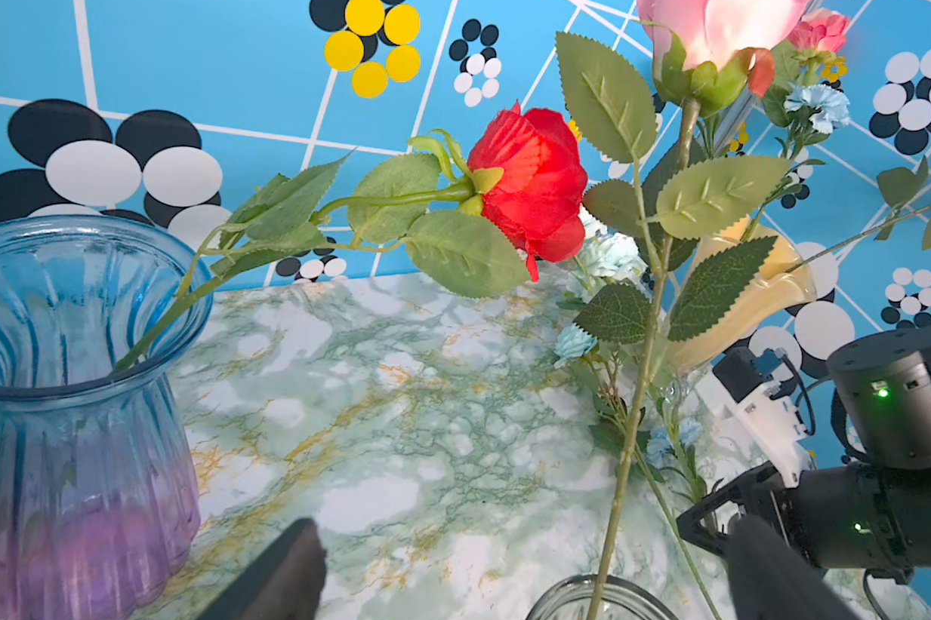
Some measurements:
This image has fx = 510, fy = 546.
Operator: If someone said the stem at (691,104) is to the right of the red rose at (529,145) in this photo, would they be right?
Robot: yes
Operator: Would moving the red rose at (529,145) leftward in the camera view bring it horizontally closer to the stem at (691,104)?
Robot: no
Operator: Looking from the bottom of the picture upward, is the blue vase at (16,314) seen earlier than the red rose at (529,145)?
Robot: yes
